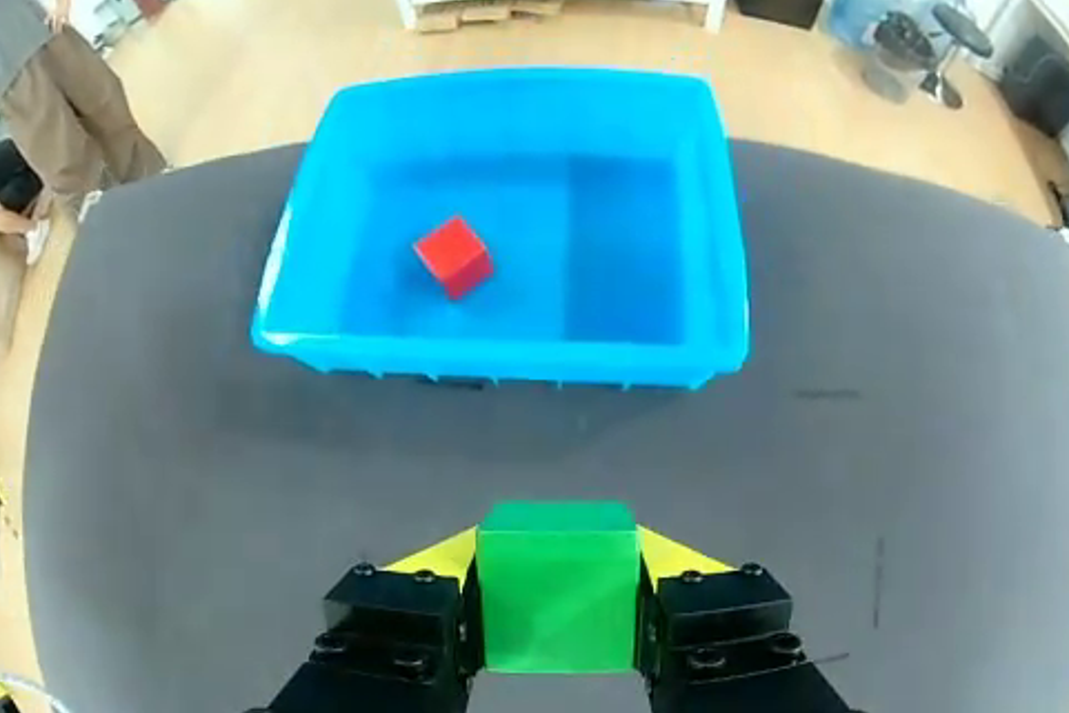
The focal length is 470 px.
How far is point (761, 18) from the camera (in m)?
1.341
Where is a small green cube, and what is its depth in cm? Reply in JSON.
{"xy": [558, 591], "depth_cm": 9.2}
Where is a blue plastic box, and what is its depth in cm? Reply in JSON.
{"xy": [501, 347], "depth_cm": 18.3}
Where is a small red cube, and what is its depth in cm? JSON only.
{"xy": [450, 252], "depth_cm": 23.7}
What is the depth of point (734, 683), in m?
0.060
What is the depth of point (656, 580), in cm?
8.7
